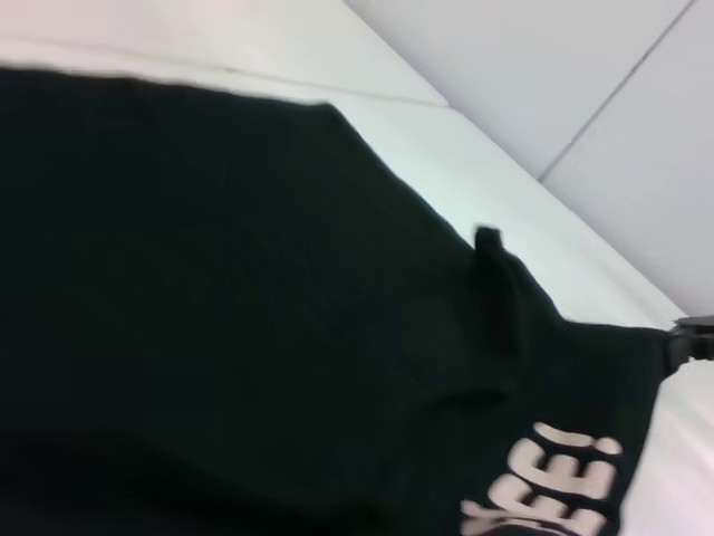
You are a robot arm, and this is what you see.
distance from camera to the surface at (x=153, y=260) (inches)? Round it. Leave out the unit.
14
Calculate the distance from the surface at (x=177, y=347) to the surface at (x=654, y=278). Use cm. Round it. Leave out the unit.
79
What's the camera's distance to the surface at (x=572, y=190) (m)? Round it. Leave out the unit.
0.97
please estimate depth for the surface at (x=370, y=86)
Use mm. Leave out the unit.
851
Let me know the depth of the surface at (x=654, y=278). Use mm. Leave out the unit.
934
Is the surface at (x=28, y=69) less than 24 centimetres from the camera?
no
